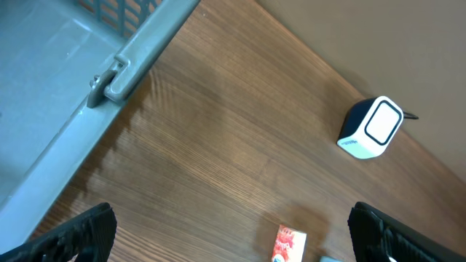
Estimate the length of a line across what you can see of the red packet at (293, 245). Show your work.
Real span ≈ 5.1 cm
Edge pixels: (275, 242), (304, 248)
Apparent span = √((304 − 275)² + (248 − 242)²) = 30 px
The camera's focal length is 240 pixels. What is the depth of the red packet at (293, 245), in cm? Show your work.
Distance from the camera = focal length × real span ÷ apparent span = 240 × 5.1 ÷ 30 = 40.8 cm
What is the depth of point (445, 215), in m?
0.651
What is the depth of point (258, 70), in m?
0.486
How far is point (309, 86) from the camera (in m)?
0.530
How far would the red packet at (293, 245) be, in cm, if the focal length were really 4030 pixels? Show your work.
Distance from the camera = focal length × real span ÷ apparent span = 4030 × 5.1 ÷ 30 = 685.1 cm
